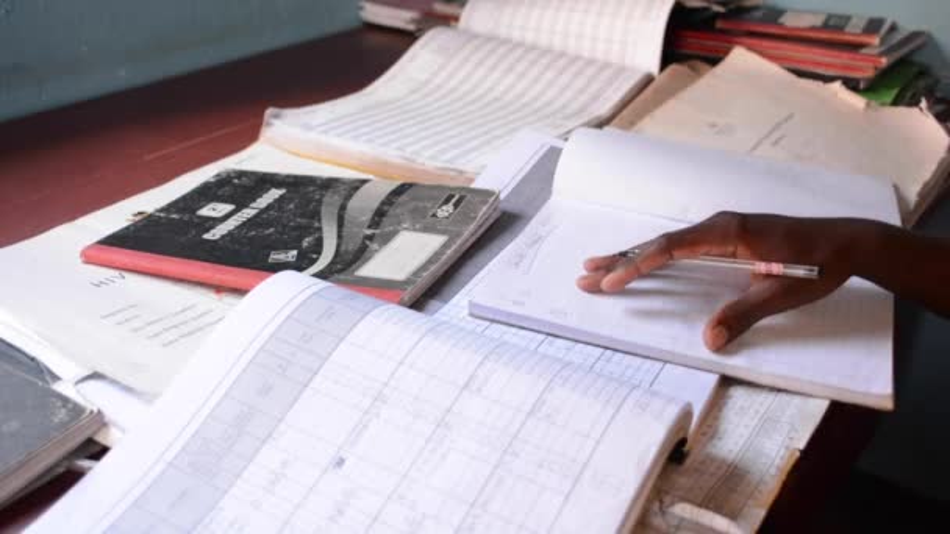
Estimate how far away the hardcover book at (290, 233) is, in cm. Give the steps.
Edge pixels: (82, 257), (499, 199)
Real size ≈ 36.0 cm
Size in the image = √((499 − 82)² + (257 − 199)²) = 421 px
Focal length ≈ 860 px
Depth = focal length × real size / size in the image = 860 × 36.0 / 421 = 73.5 cm
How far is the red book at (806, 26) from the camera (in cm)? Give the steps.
Edge pixels: (719, 17), (889, 32)
Real size ≈ 23.2 cm
Size in the image = √((889 − 719)² + (32 − 17)²) = 171 px
Depth = focal length × real size / size in the image = 860 × 23.2 / 171 = 116.7 cm
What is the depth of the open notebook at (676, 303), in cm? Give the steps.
Edge pixels: (473, 278), (892, 365)
Real size ≈ 33.4 cm
Size in the image = √((892 − 473)² + (365 − 278)²) = 428 px
Depth = focal length × real size / size in the image = 860 × 33.4 / 428 = 67.1 cm
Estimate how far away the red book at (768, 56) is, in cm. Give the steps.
Edge pixels: (674, 43), (875, 76)
Real size ≈ 26.5 cm
Size in the image = √((875 − 674)² + (76 − 43)²) = 204 px
Depth = focal length × real size / size in the image = 860 × 26.5 / 204 = 111.7 cm
